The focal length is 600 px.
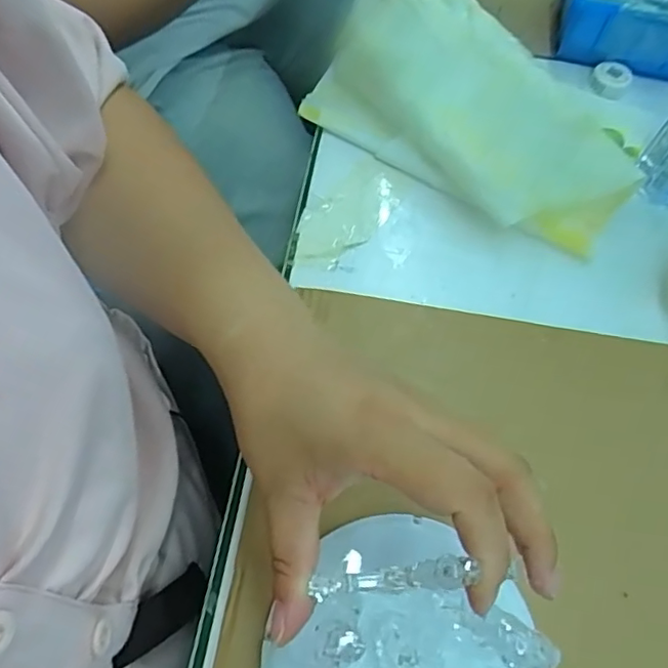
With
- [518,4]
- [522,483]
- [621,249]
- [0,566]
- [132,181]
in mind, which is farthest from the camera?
[518,4]

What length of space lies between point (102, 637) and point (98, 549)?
0.041 metres

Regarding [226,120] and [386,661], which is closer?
[386,661]

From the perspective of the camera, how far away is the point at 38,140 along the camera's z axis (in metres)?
0.238

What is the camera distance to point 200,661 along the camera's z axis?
0.291 m

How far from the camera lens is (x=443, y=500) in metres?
0.200

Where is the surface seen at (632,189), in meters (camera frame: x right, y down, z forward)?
(0.206, -0.100, 0.413)

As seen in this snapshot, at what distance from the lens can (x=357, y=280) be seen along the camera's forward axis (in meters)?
0.387

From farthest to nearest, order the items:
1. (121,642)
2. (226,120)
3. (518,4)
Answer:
(226,120), (518,4), (121,642)

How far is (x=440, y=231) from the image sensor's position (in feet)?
1.341

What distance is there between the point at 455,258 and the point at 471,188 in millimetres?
65

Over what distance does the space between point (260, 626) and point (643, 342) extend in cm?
27.8

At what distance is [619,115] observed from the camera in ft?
1.523

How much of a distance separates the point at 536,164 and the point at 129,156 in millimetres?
293

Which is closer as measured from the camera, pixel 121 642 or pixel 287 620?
pixel 287 620

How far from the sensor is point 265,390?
0.792ft

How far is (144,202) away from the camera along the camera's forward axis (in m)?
0.318

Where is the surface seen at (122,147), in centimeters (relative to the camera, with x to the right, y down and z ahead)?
(-11.4, -10.0, 32.2)

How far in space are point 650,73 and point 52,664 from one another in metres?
0.542

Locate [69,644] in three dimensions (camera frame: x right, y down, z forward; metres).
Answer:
(-0.097, 0.114, 0.220)

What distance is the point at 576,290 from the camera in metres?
0.387

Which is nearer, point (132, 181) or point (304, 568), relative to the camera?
point (304, 568)

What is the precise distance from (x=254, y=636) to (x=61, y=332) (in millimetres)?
175
